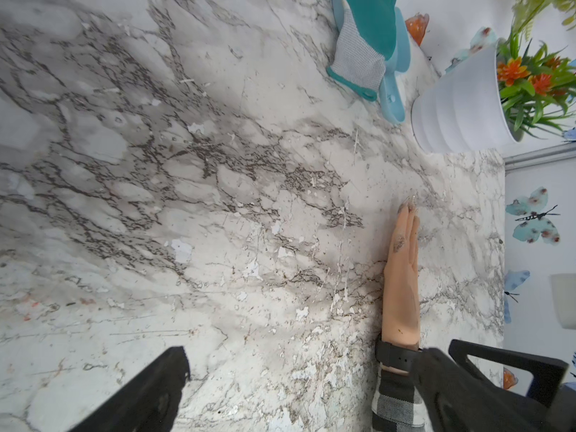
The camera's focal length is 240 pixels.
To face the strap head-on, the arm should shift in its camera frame down.
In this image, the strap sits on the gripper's right.
